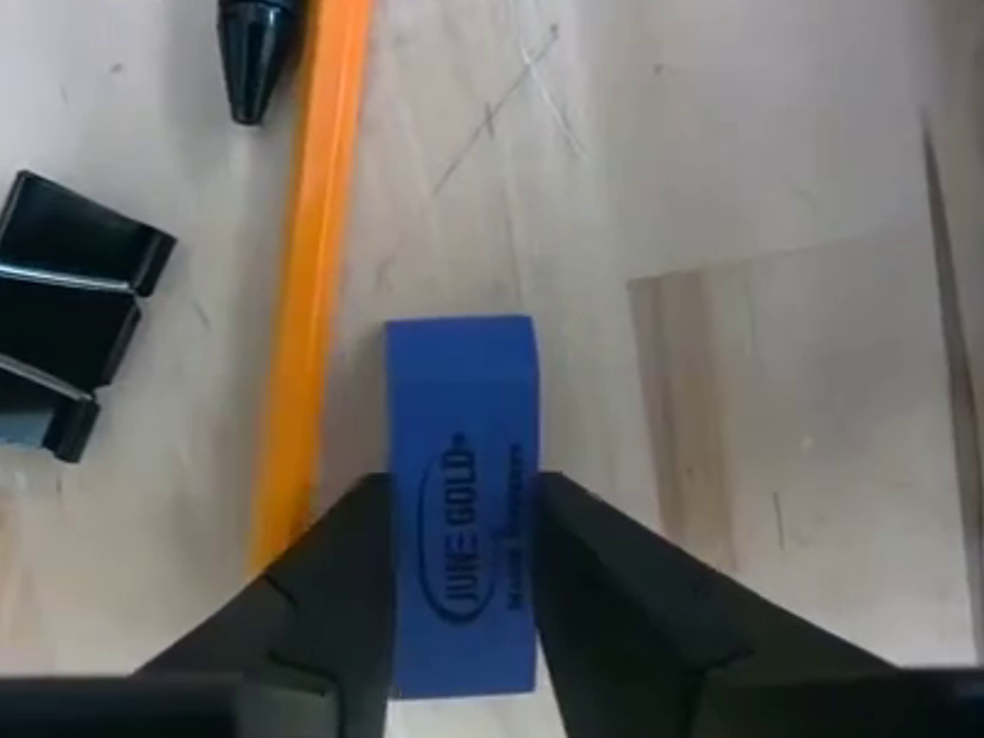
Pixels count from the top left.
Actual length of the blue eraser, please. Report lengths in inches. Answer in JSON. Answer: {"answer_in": 1.8}
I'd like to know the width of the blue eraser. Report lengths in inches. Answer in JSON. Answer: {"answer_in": 0.6}
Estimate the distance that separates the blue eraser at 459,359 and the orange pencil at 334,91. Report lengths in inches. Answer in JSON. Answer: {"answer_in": 1.4}
